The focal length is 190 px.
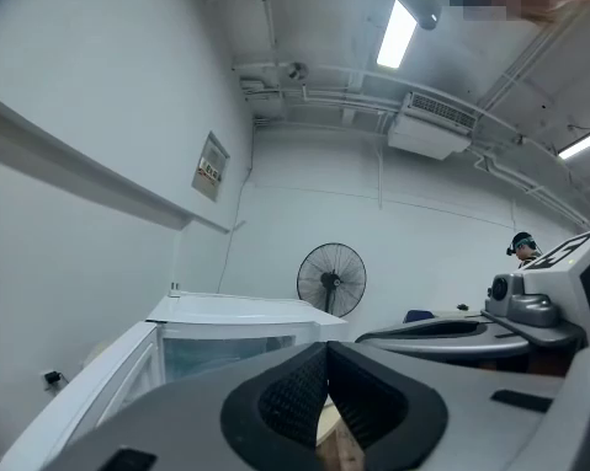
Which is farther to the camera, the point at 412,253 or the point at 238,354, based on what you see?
the point at 412,253

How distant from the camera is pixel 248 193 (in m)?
2.333

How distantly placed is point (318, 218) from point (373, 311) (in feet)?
4.197

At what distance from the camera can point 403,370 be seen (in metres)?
0.059

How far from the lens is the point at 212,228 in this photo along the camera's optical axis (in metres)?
1.914

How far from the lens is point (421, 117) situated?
1617 millimetres

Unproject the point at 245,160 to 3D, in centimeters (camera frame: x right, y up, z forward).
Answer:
(-64.8, 97.3, 235.2)

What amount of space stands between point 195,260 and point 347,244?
161.5cm

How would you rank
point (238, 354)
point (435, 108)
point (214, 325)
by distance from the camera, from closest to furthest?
point (214, 325)
point (238, 354)
point (435, 108)

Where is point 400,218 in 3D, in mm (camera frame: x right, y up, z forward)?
(1320, 235, 2111)

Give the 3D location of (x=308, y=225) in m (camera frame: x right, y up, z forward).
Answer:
(0.157, 0.116, 2.182)

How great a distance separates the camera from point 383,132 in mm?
2256

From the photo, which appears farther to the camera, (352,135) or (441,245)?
(352,135)

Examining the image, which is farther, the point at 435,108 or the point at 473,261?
the point at 473,261

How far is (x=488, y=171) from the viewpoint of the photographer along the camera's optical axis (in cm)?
176.9

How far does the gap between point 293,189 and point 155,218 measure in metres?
1.513

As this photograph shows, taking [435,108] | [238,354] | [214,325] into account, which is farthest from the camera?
[435,108]

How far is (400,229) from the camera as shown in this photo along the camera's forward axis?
208.2 centimetres

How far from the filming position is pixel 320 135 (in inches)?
95.26

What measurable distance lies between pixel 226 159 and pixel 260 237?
0.961m

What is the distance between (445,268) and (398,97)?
223.3cm

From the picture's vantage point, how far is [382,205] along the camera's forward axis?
2163 millimetres

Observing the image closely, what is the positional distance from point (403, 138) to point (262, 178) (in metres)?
1.842
